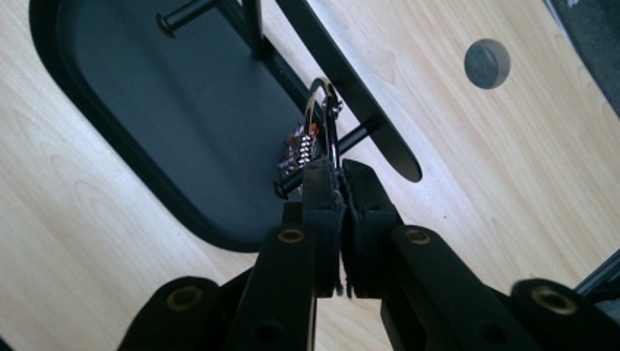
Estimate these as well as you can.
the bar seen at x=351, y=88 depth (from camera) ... 4.4 in
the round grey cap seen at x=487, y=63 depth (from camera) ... 12.6 in
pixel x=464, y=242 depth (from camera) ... 12.9 in
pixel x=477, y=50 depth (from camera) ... 12.5 in
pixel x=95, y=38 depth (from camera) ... 10.9 in
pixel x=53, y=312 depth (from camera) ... 11.4 in
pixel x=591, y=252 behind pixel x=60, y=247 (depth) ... 2.3 in
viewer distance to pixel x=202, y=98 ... 11.4 in
